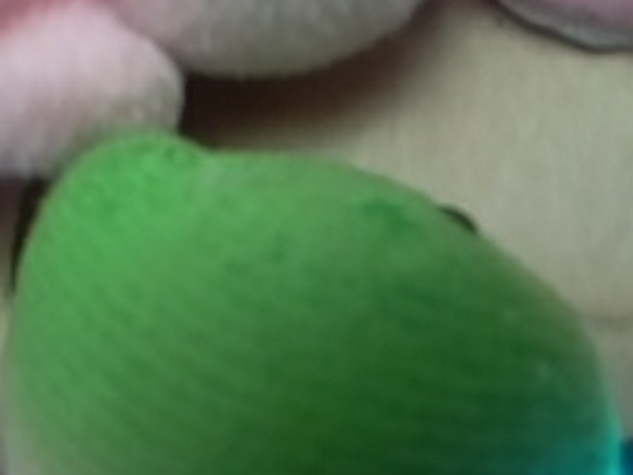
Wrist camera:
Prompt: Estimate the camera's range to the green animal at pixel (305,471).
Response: 4.5 cm

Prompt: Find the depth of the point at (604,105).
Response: 7.2 cm

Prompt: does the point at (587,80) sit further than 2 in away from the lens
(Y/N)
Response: Y

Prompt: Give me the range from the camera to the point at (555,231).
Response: 7.1 cm

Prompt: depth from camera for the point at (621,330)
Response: 6.9 cm

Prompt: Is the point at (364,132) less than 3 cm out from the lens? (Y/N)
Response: N

